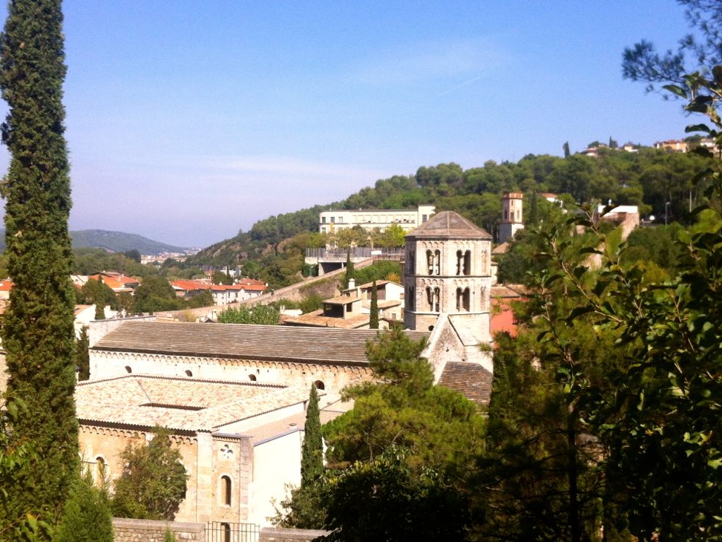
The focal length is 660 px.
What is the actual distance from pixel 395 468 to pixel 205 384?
12004mm

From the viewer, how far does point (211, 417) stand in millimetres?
17429

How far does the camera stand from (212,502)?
16449 mm

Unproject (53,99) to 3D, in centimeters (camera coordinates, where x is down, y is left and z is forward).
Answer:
(-358, 642, 1414)

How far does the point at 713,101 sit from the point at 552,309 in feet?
14.1

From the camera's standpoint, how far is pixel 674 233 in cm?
457

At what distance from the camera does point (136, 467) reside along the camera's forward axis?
645 inches

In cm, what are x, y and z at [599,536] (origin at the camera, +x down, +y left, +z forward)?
(298, -267, 734)

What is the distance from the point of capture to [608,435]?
494 centimetres

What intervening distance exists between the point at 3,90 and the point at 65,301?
4.50m

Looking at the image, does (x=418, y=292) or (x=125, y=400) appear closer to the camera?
(x=125, y=400)

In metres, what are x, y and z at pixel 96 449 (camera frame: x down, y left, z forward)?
(4.79, 7.10, 18.14)

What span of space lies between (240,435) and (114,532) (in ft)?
11.5

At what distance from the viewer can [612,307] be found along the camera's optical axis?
4.14m

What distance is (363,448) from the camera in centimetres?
1570

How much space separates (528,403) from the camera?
7.29m

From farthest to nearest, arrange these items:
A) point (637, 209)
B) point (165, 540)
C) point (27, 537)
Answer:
point (637, 209)
point (165, 540)
point (27, 537)

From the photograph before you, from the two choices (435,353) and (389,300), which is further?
(389,300)

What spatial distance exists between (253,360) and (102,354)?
6531 mm

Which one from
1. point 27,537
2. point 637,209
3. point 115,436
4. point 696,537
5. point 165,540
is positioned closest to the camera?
point 696,537

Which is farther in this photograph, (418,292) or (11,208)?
(418,292)

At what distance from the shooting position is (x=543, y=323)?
22.2 ft

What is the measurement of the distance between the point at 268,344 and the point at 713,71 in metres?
22.4
